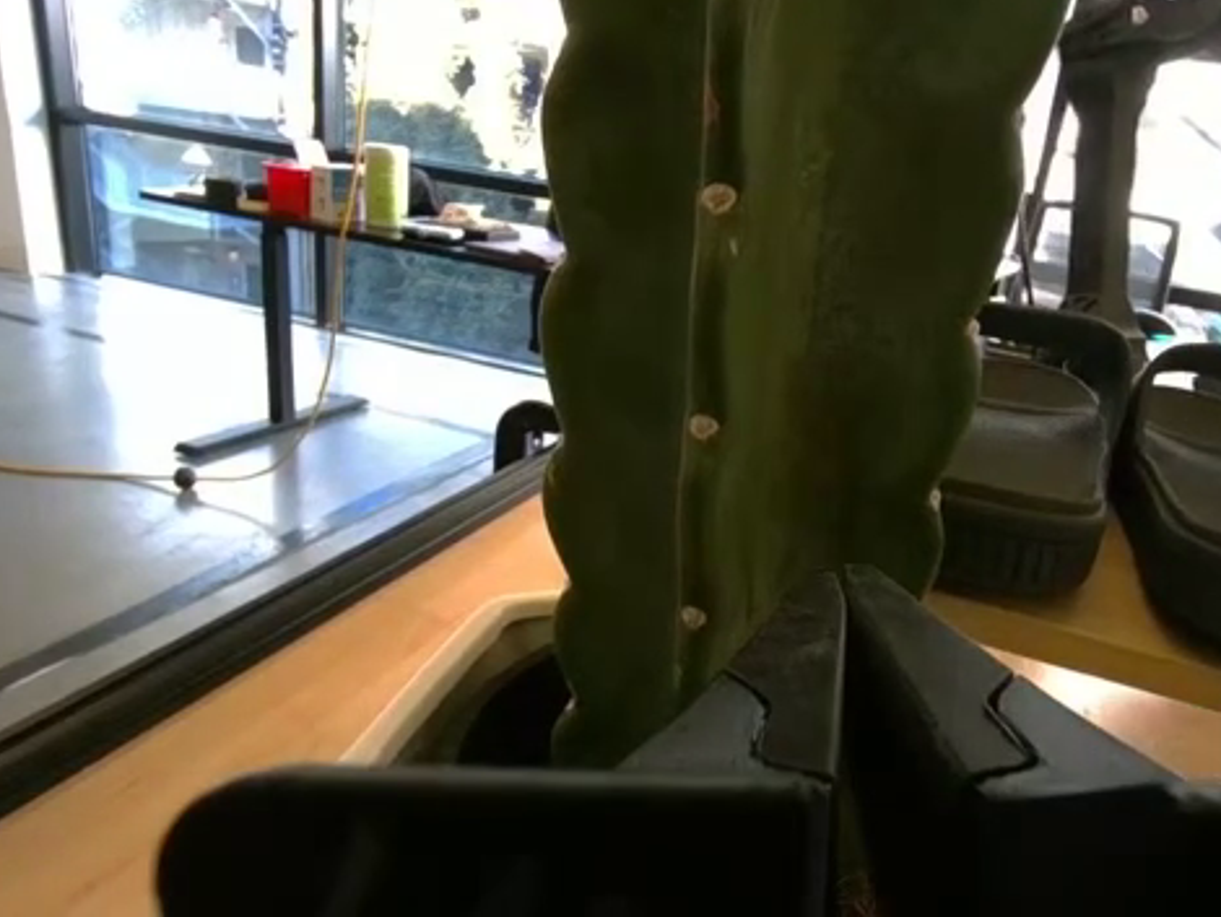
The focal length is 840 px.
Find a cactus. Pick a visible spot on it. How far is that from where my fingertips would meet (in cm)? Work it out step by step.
Where the fingertips would meet: pixel (814, 604), depth ≈ 11.0 cm
Cactus: pixel (757, 346), depth ≈ 10.5 cm
Ahead = object depth − fingertip depth = 10.5 − 11.0 = -0.5 cm
Right of the fingertips ≈ -0.8 cm
Down from the fingertips ≈ -3.3 cm
Total distance = √(ahead² + right² + down²) = √((-0.5)² + (-0.8)² + (-3.3)²) = 3.4 cm
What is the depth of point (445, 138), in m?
3.636
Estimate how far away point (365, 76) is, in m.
3.625
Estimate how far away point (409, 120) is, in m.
3.657
